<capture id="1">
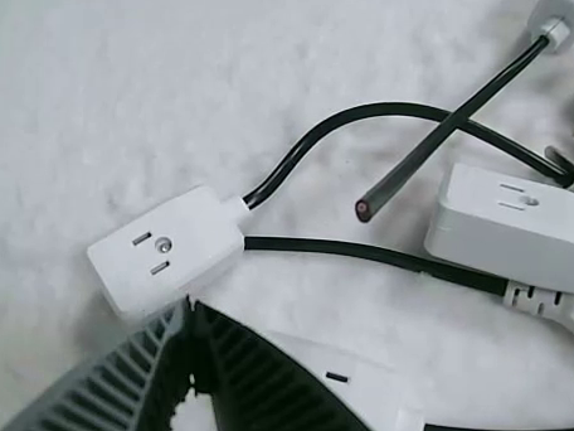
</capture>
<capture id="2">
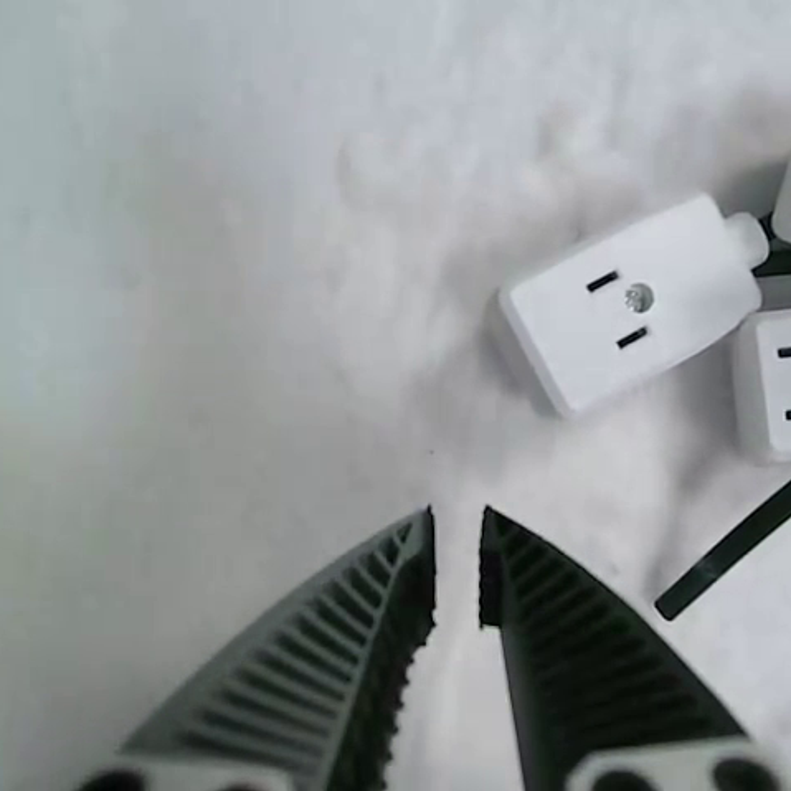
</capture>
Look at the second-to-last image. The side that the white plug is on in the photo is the left.
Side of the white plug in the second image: right.
